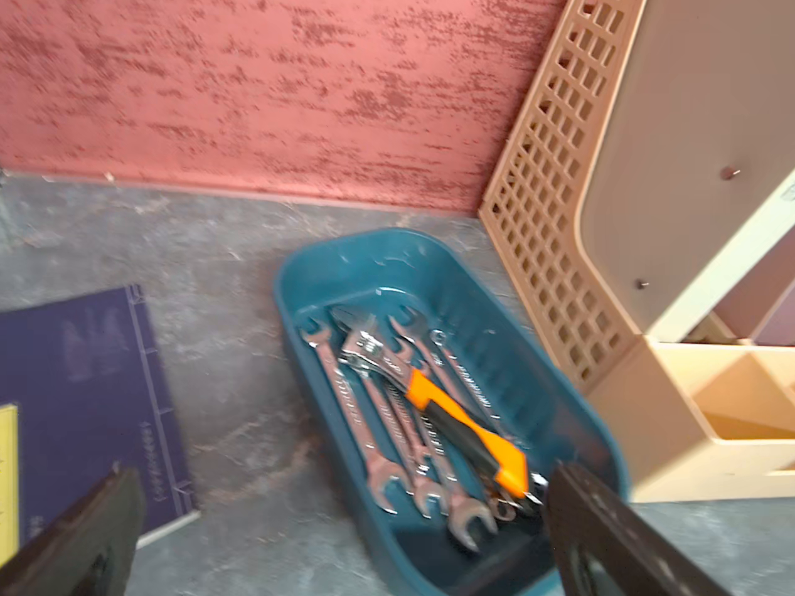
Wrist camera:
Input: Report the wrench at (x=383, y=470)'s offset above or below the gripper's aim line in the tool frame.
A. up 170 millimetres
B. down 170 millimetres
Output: B. down 170 millimetres
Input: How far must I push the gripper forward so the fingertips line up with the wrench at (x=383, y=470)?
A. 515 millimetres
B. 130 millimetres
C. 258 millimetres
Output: B. 130 millimetres
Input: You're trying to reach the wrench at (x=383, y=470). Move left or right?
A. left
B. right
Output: B. right
